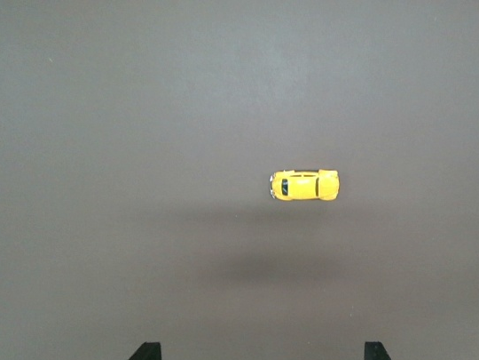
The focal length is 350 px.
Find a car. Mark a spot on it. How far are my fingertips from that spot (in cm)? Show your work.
Where the fingertips would meet: pixel (264, 347), depth ≈ 16.4 cm
Car: pixel (303, 185), depth ≈ 52.7 cm
Ahead = object depth − fingertip depth = 52.7 − 16.4 = 36.3 cm
Right of the fingertips ≈ 3.8 cm
Down from the fingertips ≈ -11.1 cm
Distance = √(ahead² + right² + down²) = √(36.3² + 3.8² + (-11.1)²) = 38.1 cm
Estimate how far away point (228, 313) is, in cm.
60.8
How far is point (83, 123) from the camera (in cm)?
52.3
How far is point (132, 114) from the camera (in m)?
0.522
